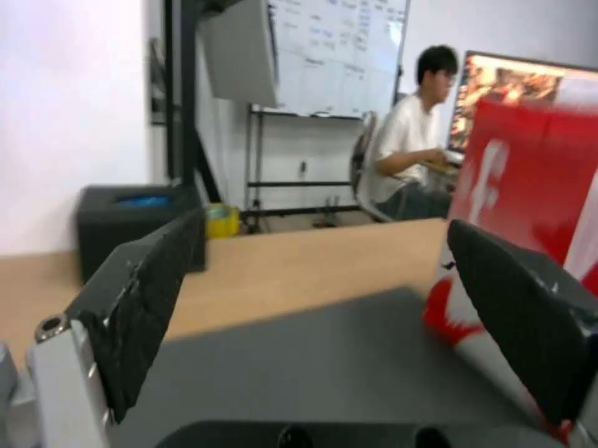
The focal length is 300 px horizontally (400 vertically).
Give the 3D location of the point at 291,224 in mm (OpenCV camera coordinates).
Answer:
(-74, -4, 3050)

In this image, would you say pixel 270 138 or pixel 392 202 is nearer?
pixel 392 202

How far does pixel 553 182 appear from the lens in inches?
11.76

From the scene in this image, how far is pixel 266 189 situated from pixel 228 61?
1439 mm

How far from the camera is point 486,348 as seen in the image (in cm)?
41.7

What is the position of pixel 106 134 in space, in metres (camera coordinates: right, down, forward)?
(-0.351, -0.124, 0.546)

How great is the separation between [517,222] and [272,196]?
2812 millimetres

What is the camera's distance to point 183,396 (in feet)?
1.134

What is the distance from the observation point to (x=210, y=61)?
5.659 ft

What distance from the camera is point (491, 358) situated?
16.31 inches

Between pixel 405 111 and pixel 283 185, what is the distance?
122.8 cm

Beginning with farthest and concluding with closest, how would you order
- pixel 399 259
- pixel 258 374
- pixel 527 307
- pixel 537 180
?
pixel 399 259 > pixel 258 374 > pixel 537 180 > pixel 527 307

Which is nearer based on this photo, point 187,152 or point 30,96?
point 30,96

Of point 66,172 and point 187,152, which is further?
point 187,152

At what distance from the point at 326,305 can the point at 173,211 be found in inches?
11.27

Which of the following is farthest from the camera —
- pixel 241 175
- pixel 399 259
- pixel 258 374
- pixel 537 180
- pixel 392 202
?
pixel 241 175

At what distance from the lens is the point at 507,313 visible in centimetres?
9.1

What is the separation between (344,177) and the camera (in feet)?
11.382

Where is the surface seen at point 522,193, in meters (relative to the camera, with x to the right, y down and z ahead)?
(0.243, -0.026, 0.328)

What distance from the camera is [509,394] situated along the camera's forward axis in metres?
0.406

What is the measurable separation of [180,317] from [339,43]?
112.13 inches

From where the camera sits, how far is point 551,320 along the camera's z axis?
3.03 inches

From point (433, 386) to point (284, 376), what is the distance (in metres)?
0.201
